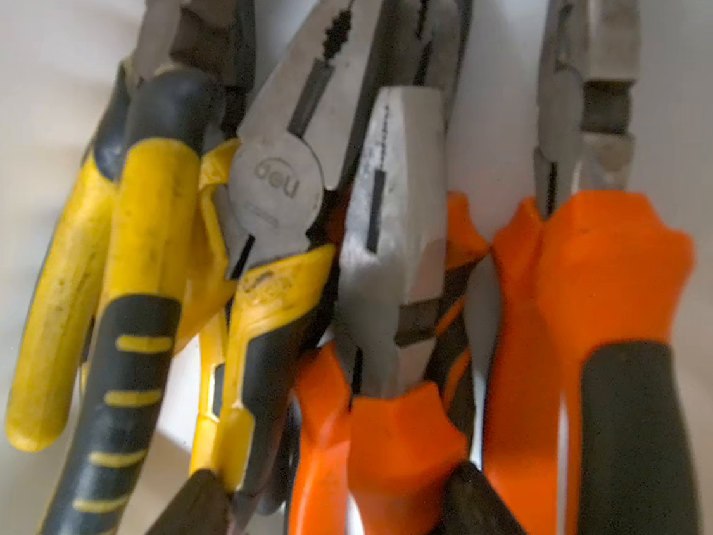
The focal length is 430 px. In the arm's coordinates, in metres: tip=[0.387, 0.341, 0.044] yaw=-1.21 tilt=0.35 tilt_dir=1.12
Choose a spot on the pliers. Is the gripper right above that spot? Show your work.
Pliers: at (394, 222)
Spot straight below the gripper: (327, 494)
Offset right in the image ~ 0.013 m
Offset up in the image ~ 0.058 m
Image right, in the arm's axes = (cos(yaw), sin(yaw)) = (cos(-1.21), sin(-1.21)) = (0.353, -0.936)
Image up, in the arm's axes = (-sin(yaw), cos(yaw)) = (0.936, 0.353)
Move = offset right * image right + offset up * image up = 0.013 * (0.353, -0.936) + 0.058 * (0.936, 0.353) = (0.059, 0.008) m
Target = tip + move = (0.387, 0.341) + (0.059, 0.008) = (0.446, 0.349) m
Length of the move = sqrt(0.059**2 + 0.008**2) = 0.060 m
Lined up (within 0.02 m)? 0.060 >= 0.02, so no
